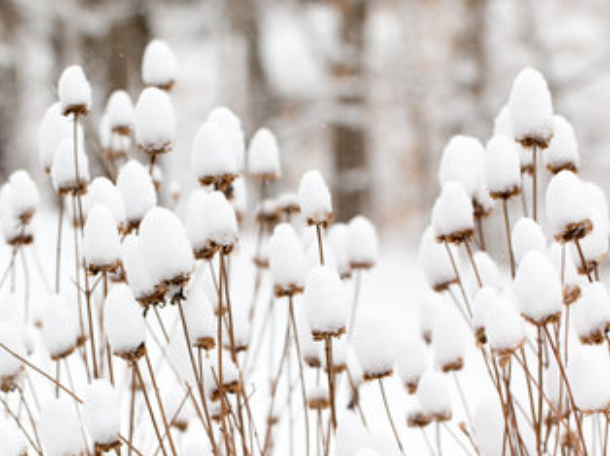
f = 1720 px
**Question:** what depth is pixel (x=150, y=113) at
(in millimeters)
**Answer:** 1236mm

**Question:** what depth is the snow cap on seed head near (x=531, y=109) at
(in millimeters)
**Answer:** 1212mm

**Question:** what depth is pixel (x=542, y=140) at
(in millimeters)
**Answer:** 1222mm

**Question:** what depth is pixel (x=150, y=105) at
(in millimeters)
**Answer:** 1237mm

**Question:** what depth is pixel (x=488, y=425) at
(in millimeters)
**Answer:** 1196mm

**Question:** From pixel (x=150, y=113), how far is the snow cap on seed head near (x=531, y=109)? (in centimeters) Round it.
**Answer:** 27cm

